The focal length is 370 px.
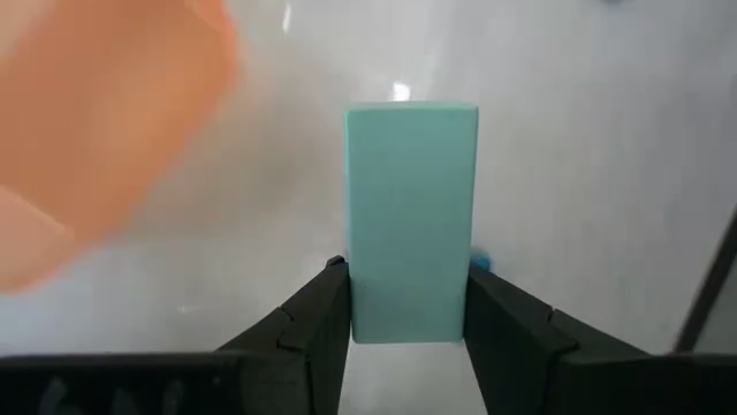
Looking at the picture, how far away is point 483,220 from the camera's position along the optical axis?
0.280m

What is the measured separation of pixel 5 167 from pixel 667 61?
1.514ft

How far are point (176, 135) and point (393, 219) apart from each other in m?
0.214

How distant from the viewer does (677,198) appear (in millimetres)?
296

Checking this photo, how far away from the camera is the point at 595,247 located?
295 mm

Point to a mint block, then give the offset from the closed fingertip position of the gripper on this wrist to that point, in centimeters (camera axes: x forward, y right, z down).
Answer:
[411, 219], offset (-2.7, -0.1, -1.7)

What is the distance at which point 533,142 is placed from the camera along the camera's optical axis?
0.897 feet

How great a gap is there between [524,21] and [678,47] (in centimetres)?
12.3

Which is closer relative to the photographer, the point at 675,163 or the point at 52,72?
the point at 52,72

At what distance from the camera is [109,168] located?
0.795 ft

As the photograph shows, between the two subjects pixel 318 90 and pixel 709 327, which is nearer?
pixel 318 90

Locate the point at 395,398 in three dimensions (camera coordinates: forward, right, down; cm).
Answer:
(30.1, 1.9, 15.2)

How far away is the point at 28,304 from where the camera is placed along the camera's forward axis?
0.254m

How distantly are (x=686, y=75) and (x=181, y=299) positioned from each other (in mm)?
409

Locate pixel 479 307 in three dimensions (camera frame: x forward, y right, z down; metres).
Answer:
(0.087, 0.025, 0.022)

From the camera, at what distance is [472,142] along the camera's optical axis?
0.255 feet

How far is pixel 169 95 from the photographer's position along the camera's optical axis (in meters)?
0.239
